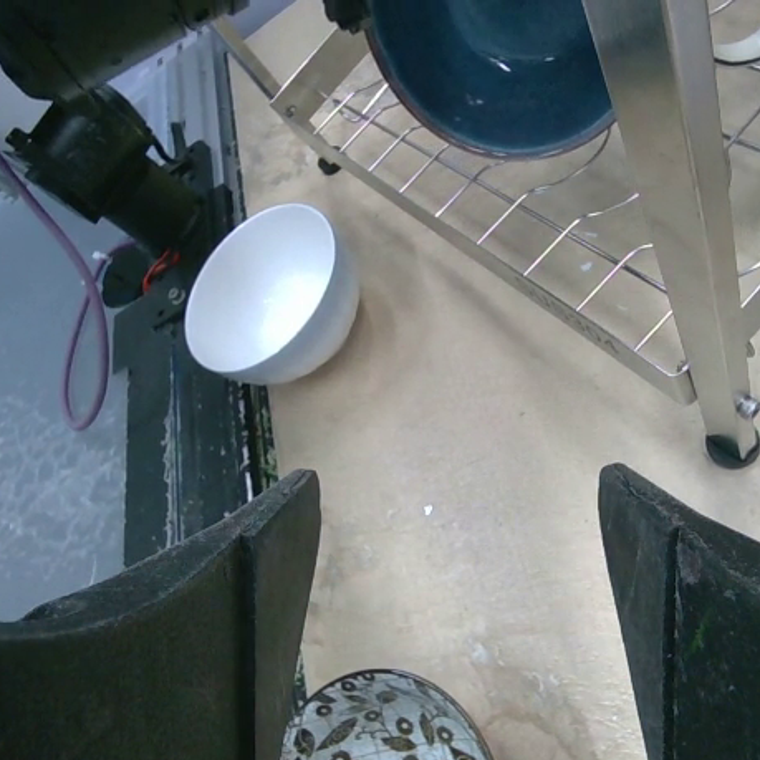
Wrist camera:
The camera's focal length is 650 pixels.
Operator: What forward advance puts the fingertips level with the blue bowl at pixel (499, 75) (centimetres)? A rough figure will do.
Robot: about 27 centimetres
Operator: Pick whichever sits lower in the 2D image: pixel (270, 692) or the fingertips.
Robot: pixel (270, 692)
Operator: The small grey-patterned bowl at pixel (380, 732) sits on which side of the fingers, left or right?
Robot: left
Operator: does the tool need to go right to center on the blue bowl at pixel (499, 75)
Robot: yes
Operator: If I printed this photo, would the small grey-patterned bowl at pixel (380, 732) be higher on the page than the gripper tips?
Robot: no
